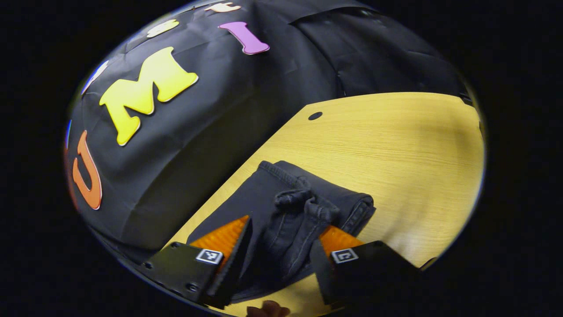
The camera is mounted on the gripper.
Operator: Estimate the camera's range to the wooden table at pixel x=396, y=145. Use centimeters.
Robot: 17.3 centimeters
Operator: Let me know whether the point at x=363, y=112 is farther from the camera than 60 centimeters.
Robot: no
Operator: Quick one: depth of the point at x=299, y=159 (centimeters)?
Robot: 29.9 centimeters
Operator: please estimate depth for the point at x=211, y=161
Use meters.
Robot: 0.409 meters
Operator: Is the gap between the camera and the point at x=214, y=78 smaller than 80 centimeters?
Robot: yes
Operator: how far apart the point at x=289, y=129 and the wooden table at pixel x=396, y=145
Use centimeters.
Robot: 35.3 centimeters
